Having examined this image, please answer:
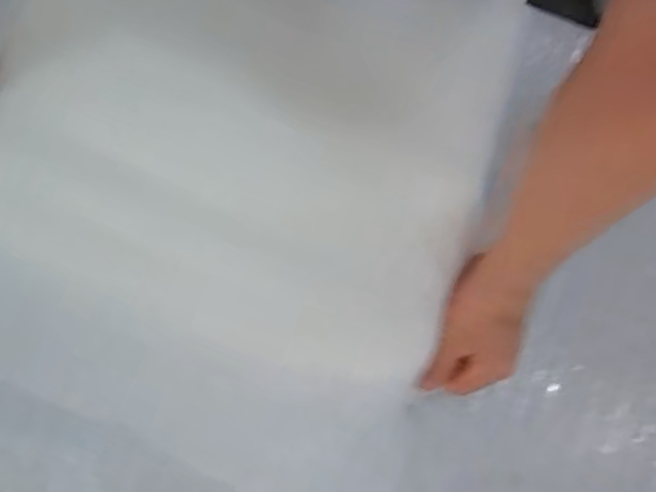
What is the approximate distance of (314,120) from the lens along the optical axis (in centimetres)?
55.4

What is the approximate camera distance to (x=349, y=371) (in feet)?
1.810

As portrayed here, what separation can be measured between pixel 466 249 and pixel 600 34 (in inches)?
8.85

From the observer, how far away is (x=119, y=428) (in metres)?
0.540

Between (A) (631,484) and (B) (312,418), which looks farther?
(A) (631,484)

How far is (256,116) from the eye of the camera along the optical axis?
0.550 meters

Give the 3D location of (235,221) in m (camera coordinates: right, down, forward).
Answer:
(-0.088, -0.023, 0.551)

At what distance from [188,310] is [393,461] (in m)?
0.226

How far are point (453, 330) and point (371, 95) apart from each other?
0.220 meters

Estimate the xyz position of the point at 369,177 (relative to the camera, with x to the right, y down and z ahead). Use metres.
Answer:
(0.033, -0.064, 0.556)

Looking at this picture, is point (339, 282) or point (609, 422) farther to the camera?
point (609, 422)

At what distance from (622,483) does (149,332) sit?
1.513ft

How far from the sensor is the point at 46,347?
521 mm

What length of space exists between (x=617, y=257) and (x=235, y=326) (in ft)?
1.297

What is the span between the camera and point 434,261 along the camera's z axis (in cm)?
55.7

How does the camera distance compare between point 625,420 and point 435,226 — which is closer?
point 435,226

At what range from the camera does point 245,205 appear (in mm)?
552

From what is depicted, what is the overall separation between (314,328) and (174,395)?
0.457ft

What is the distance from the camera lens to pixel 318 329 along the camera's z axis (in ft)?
1.810

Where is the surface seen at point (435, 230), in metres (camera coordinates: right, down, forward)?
(0.088, -0.017, 0.556)

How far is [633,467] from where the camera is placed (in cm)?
66.8
